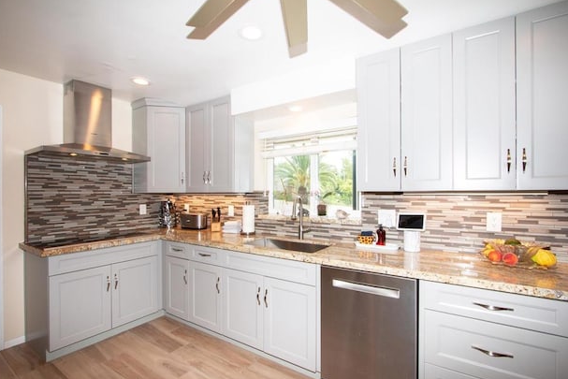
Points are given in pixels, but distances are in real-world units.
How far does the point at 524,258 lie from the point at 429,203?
25.9 inches

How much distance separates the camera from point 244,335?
2284mm

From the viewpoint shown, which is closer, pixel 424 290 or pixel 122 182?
pixel 424 290

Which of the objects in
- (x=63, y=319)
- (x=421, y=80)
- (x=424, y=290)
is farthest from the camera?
(x=63, y=319)

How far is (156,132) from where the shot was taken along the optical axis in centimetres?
316

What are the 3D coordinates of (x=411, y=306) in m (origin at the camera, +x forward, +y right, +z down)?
(1.55, 0.73, 0.67)

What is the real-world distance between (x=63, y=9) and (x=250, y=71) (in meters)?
1.26

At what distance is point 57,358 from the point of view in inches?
87.6

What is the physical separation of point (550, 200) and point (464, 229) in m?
0.51

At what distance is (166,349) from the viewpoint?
2.34 metres

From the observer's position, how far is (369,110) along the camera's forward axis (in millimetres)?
2011

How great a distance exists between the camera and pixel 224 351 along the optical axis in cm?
231

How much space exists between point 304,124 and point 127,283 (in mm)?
2354

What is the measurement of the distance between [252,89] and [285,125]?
52cm

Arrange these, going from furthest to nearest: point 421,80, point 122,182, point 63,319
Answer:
point 122,182, point 63,319, point 421,80

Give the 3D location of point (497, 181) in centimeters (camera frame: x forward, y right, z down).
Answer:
(162, 127, -5)

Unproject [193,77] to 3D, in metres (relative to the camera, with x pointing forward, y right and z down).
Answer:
(2.48, -0.82, -1.02)

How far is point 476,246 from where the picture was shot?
193cm

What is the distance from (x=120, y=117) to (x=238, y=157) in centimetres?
158

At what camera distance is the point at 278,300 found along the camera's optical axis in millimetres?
2092

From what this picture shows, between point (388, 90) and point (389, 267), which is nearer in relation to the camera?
point (389, 267)

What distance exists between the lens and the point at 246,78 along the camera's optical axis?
2.51m
